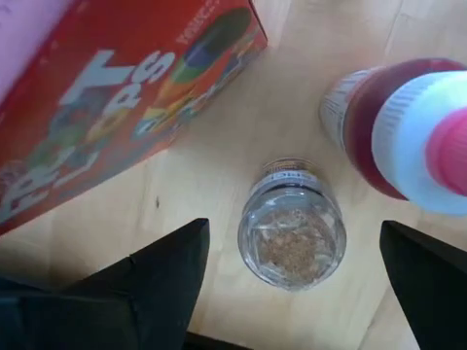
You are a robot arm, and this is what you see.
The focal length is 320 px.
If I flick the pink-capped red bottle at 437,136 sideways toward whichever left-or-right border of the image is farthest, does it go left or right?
left
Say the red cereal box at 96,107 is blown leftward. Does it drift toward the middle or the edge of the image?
the edge
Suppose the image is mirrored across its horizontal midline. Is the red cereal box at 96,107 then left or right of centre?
left
